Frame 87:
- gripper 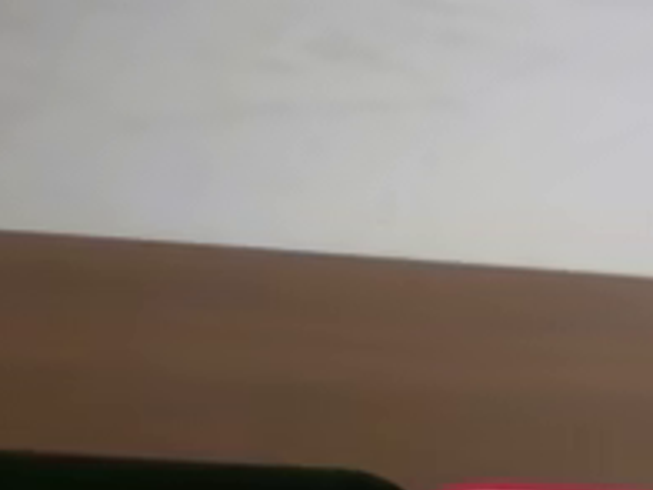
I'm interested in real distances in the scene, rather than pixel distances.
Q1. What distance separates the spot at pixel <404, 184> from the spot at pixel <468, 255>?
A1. 6.1 cm

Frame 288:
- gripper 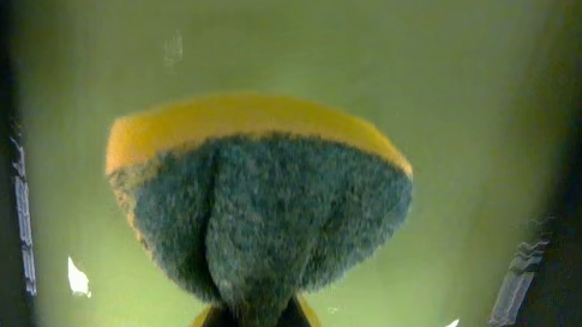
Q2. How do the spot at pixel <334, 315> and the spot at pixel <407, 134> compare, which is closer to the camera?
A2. the spot at pixel <407, 134>

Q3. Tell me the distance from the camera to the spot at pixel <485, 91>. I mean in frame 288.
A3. 13.0 cm

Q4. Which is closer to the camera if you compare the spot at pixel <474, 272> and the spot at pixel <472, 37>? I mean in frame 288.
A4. the spot at pixel <472, 37>

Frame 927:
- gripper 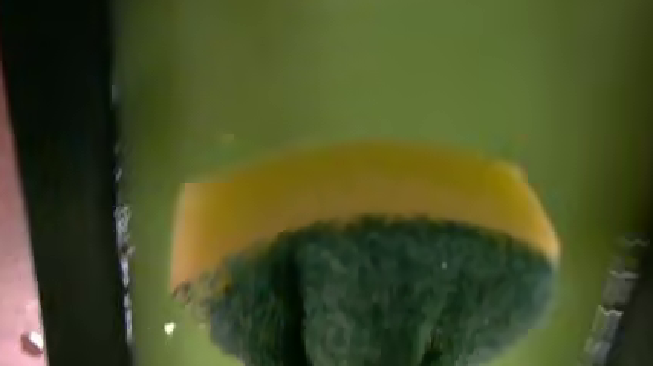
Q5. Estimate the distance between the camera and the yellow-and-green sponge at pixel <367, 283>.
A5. 7.5 cm

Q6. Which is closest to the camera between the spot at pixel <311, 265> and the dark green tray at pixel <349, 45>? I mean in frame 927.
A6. the spot at pixel <311, 265>

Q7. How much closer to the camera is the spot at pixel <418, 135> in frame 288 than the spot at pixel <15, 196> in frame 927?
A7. 6.6 cm

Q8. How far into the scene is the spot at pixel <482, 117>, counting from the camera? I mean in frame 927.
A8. 15.1 cm

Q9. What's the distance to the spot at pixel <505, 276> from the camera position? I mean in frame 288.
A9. 15.2 cm

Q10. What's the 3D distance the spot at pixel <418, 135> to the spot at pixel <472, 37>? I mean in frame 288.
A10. 3.4 cm

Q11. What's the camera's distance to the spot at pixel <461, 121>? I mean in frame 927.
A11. 15.3 cm

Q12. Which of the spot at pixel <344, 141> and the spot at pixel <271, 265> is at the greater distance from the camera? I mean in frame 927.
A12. the spot at pixel <344, 141>

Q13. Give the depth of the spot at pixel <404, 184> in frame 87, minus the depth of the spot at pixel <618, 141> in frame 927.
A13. 49.1 cm

